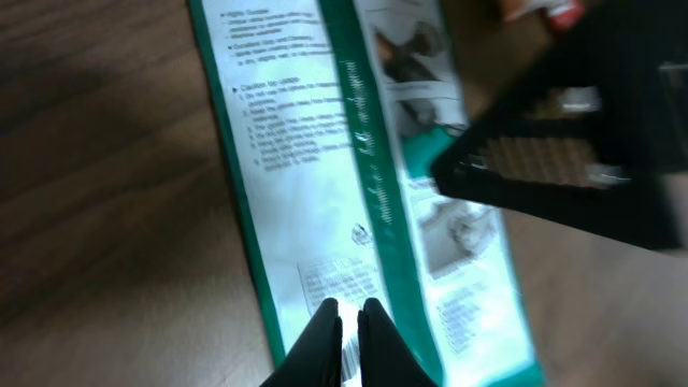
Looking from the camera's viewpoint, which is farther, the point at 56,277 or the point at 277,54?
the point at 277,54

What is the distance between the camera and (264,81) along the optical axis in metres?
0.15

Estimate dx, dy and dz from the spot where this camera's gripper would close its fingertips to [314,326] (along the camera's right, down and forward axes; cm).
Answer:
(-0.6, -0.5, -1.9)

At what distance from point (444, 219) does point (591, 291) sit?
0.453 feet

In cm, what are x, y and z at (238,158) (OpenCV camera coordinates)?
(-4.6, -1.5, 14.8)

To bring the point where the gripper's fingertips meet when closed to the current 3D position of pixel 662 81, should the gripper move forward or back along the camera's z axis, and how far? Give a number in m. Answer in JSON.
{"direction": "back", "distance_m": 0.019}

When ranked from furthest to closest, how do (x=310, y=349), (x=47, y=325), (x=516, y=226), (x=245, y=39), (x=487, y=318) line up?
(x=516, y=226) > (x=487, y=318) > (x=245, y=39) > (x=47, y=325) > (x=310, y=349)

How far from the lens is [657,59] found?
0.249ft

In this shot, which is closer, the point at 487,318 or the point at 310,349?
the point at 310,349

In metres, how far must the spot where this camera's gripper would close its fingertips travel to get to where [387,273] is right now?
0.07

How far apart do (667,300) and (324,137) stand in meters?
0.29

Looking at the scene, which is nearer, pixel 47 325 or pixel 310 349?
pixel 310 349

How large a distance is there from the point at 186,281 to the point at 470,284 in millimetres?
133

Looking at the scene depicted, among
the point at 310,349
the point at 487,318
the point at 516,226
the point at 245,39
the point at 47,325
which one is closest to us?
the point at 310,349

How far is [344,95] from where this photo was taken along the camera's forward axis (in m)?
0.16

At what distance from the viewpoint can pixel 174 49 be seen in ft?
0.49

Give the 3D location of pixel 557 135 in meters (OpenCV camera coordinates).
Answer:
(0.061, -0.017, 0.101)

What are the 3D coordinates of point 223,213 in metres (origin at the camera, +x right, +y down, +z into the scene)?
(-0.053, 0.008, 0.149)

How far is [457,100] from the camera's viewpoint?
0.18 m

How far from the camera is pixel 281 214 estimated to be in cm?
14.8

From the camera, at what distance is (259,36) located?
15.1cm

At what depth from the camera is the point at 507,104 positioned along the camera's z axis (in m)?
0.11

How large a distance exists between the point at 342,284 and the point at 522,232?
125mm

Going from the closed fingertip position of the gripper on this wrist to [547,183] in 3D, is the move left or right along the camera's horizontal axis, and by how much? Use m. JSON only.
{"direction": "right", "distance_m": 0.064}

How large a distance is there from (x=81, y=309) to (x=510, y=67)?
10.12 inches

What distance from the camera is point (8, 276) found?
0.394 feet
